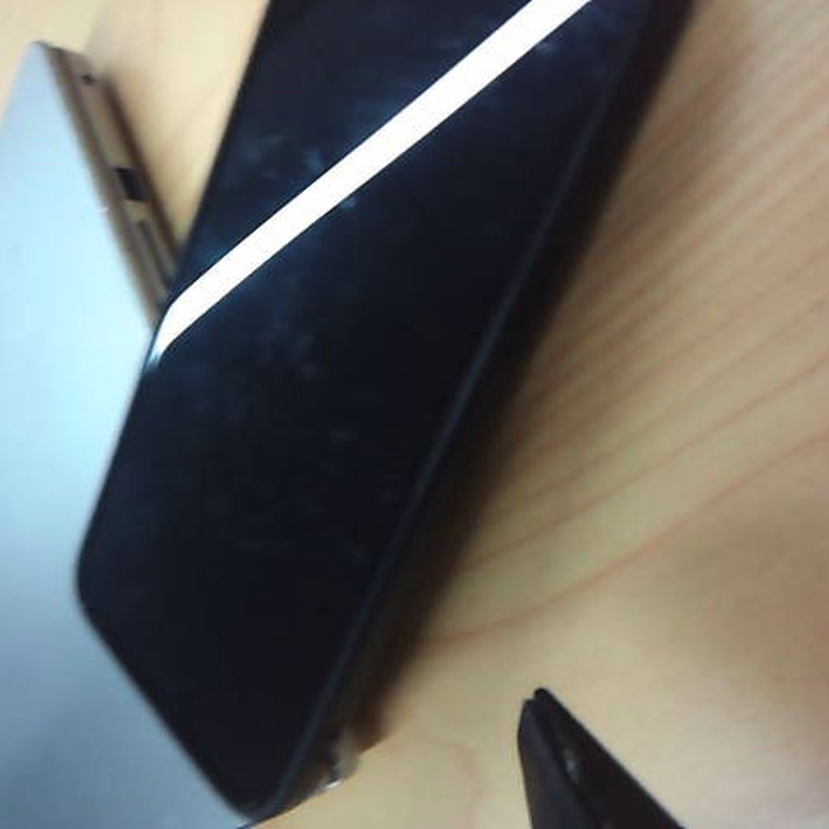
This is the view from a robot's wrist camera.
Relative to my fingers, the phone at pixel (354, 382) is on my right.
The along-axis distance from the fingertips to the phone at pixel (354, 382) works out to 0.05 m.
